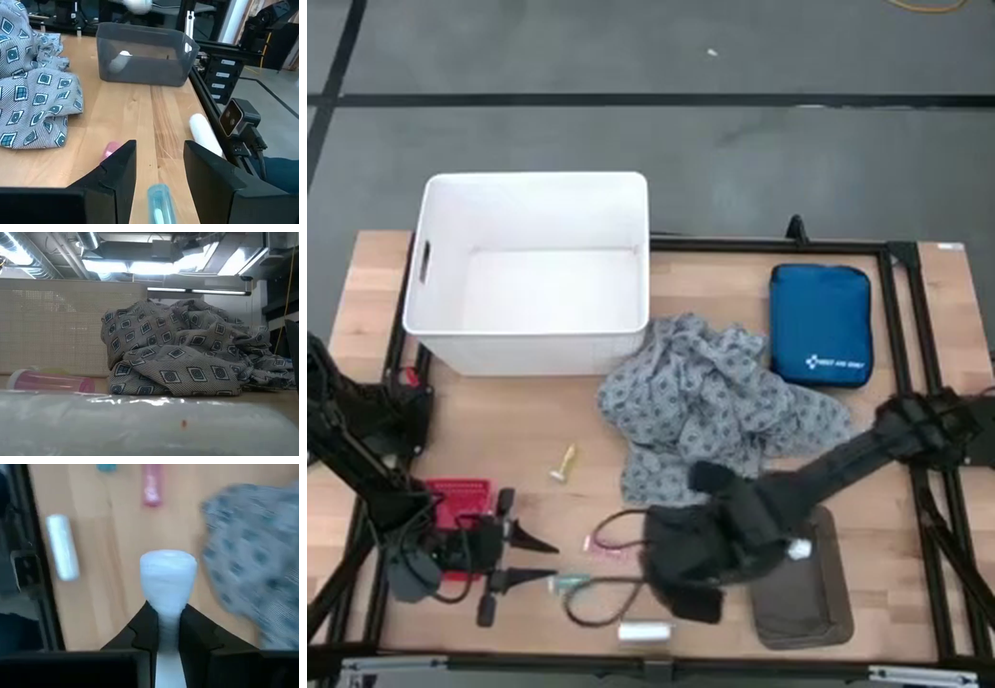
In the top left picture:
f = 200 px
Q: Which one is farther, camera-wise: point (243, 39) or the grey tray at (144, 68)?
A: That would be point (243, 39).
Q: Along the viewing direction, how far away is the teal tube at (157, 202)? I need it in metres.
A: The depth is 0.177 metres.
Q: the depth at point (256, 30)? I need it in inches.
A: Estimated at 21.8 inches.
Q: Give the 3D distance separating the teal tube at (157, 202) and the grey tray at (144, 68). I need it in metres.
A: Around 0.234 metres, point to point.
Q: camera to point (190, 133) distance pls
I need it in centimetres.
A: 28.6 centimetres or so.
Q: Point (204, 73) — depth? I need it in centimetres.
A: It's 61.0 centimetres away.
